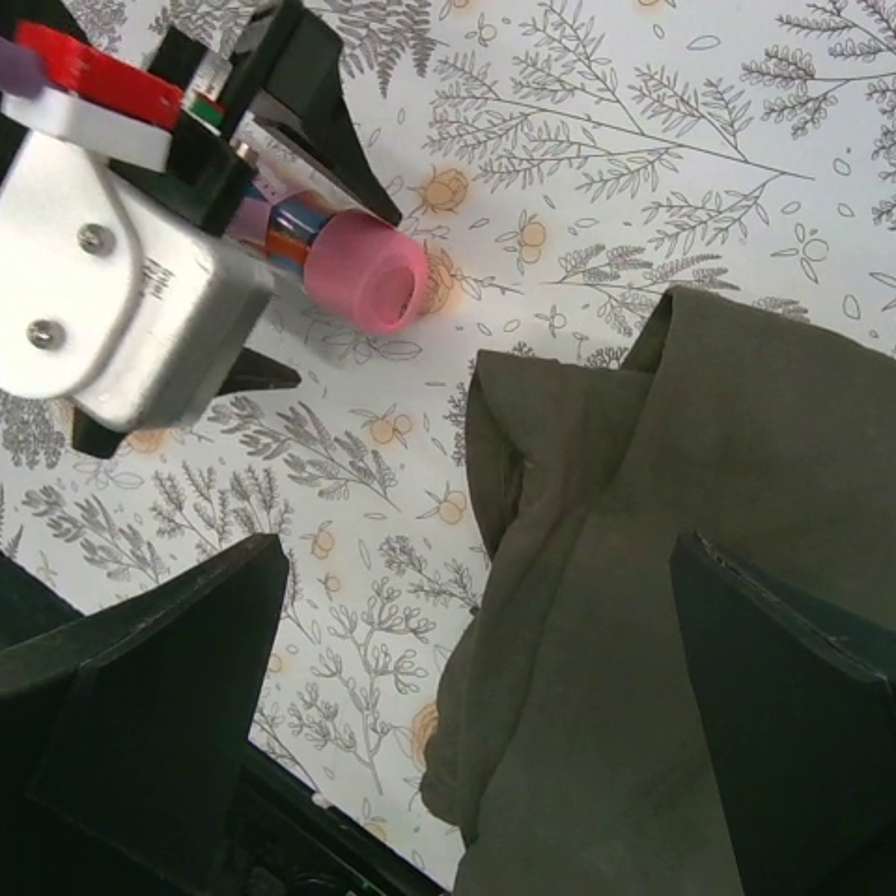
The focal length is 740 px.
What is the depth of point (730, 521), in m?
0.245
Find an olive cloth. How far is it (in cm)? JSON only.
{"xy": [883, 490], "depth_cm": 23.4}
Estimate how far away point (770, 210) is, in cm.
26.6
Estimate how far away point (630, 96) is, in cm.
28.1
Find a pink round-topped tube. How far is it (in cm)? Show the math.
Location: (364, 269)
Edges: (315, 243), (420, 303)
Apparent size = √((420 - 315)² + (303 - 243)²) = 121 px
Actual size ≈ 4.8 cm
Depth = focal length × actual size / apparent size = 740 × 4.8 / 121 = 29.4 cm
